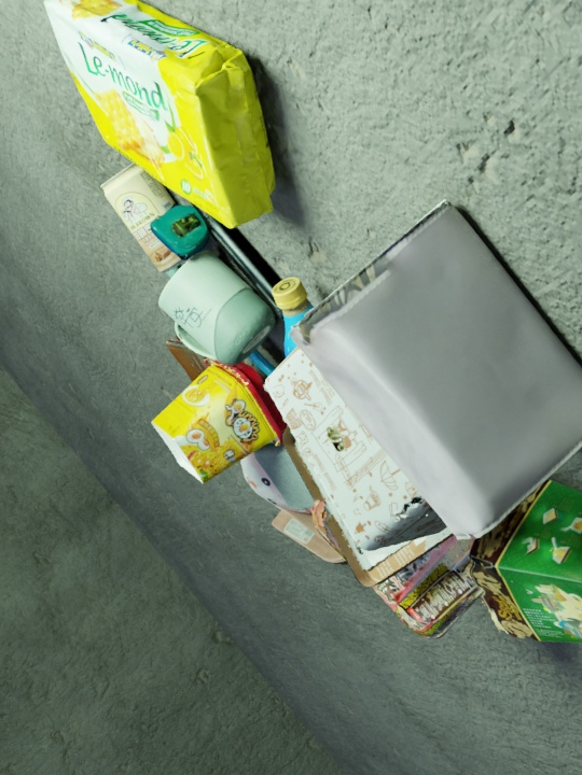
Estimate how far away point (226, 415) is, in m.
1.115
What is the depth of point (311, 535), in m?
1.341
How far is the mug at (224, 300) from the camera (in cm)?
107.9
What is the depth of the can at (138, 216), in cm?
108.2
